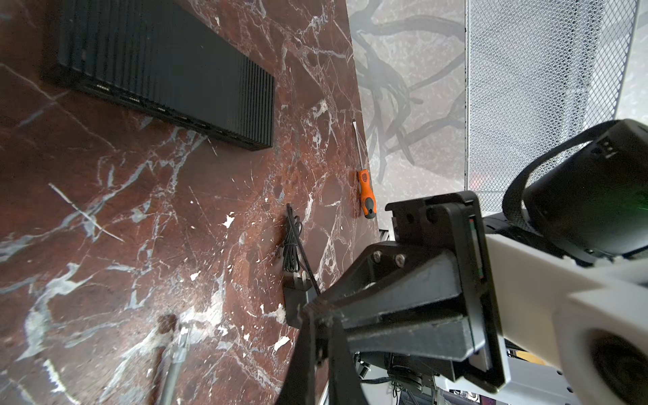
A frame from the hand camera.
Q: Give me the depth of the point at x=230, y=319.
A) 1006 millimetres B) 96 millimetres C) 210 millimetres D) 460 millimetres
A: C
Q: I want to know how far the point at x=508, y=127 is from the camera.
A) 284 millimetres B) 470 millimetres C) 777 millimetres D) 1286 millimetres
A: B
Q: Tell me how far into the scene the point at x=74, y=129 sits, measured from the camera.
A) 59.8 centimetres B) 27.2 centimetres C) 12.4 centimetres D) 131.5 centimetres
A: C
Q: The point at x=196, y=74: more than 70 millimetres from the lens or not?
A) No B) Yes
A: B
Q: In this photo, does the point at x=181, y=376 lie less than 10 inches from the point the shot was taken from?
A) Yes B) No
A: A
